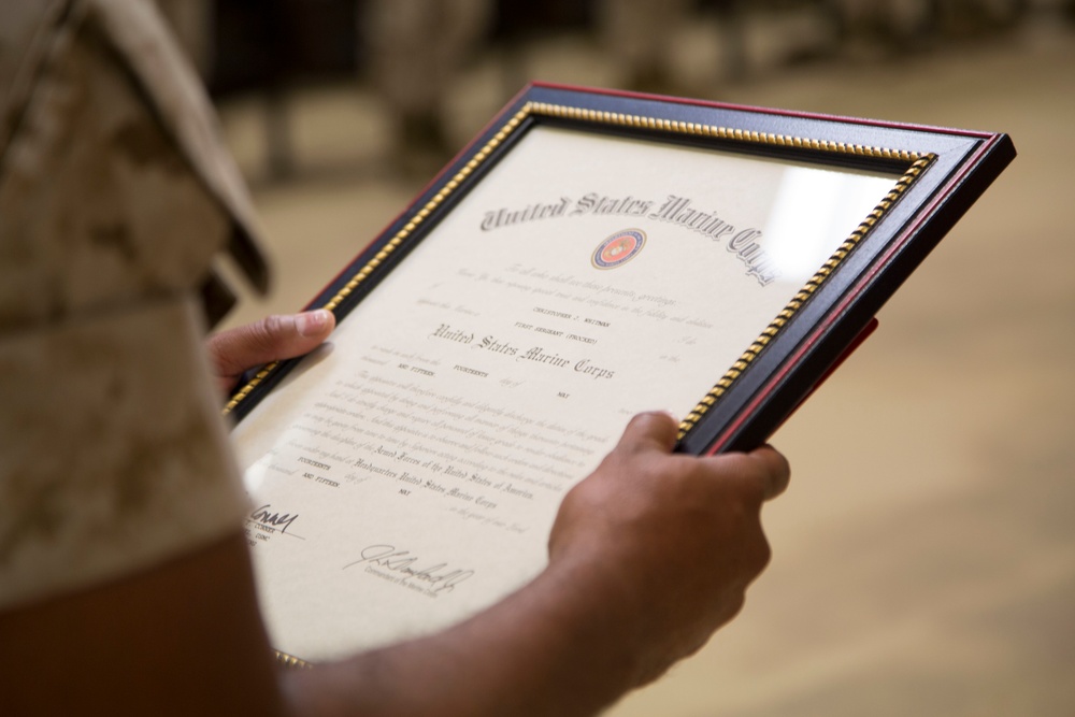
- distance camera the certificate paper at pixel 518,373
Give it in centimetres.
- 75.5 cm from the camera.
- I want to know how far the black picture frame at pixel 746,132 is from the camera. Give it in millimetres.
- I'd estimate 777 mm.
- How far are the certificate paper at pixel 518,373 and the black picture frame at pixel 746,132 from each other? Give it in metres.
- approx 0.145 m
